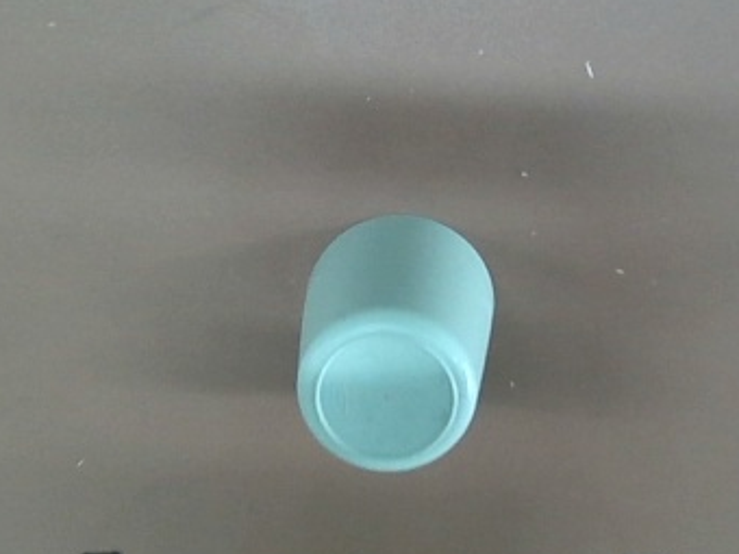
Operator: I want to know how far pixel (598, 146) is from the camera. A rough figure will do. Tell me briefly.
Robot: That's 0.31 m.
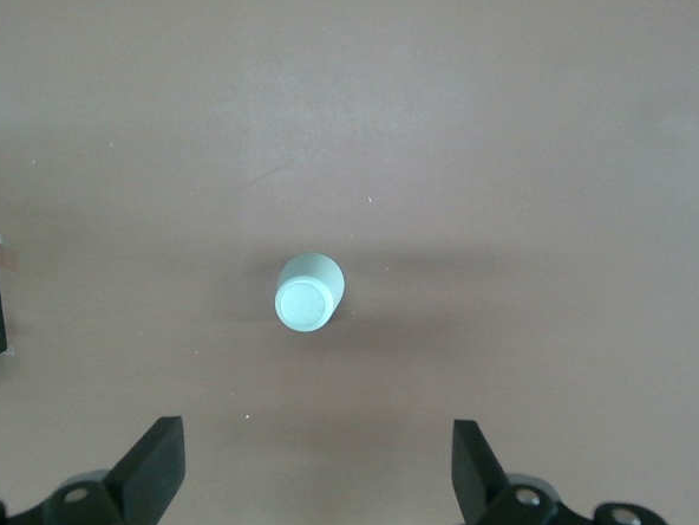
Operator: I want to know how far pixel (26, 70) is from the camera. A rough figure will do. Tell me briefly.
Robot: That's 0.48 m.
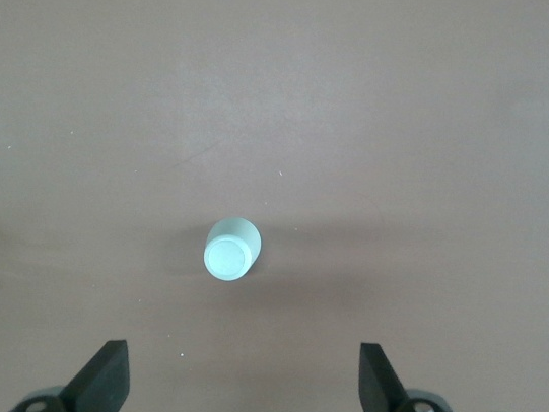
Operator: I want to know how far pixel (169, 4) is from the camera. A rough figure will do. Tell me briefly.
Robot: That's 0.51 m.
